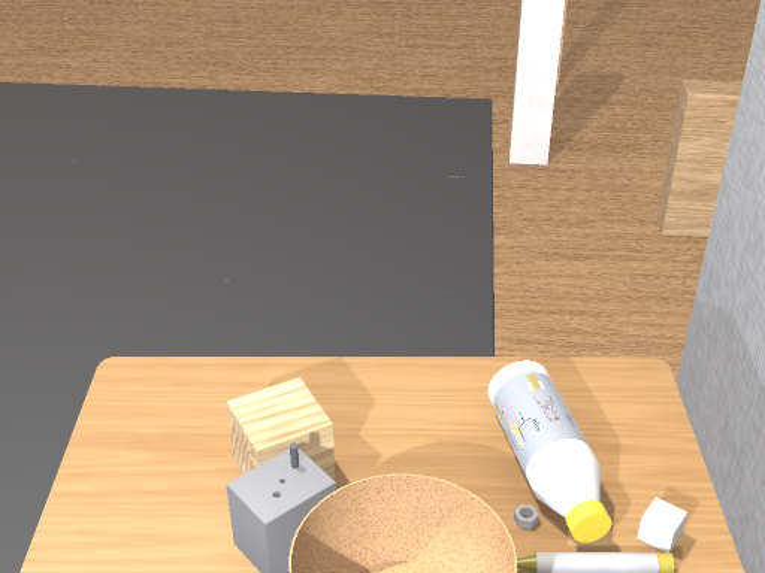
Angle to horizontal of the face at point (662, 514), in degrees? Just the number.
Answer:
0
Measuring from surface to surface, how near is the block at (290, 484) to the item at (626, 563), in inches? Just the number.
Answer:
4.9
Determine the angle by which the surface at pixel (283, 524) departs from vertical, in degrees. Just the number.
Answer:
1
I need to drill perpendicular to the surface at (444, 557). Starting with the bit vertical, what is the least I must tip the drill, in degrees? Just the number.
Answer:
62
